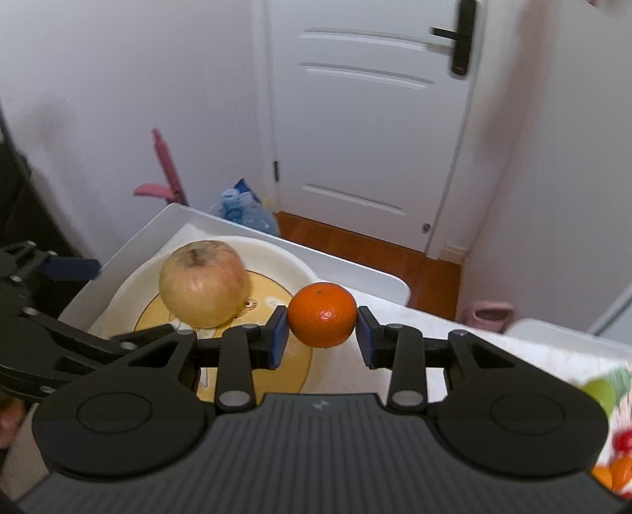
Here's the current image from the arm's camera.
How far into the scene is the small orange at [323, 311], counting from the camera?
12.6 cm
I'd like to know the width of the small orange at [323, 311].
3.1 cm
